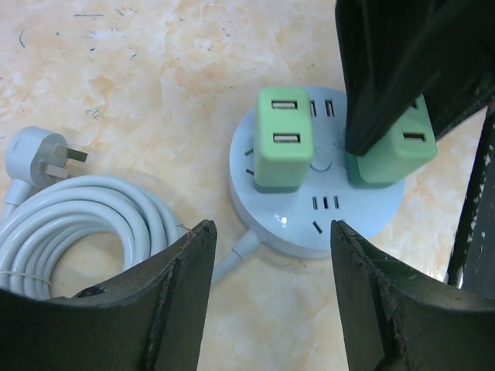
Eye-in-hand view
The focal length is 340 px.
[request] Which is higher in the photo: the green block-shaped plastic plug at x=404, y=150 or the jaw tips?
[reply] The green block-shaped plastic plug at x=404, y=150.
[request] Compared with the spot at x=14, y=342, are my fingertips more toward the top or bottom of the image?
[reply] Top.
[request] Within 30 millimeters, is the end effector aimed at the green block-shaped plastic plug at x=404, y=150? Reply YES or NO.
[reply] NO.
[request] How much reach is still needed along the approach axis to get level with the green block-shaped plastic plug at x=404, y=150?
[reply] About 31 millimeters.
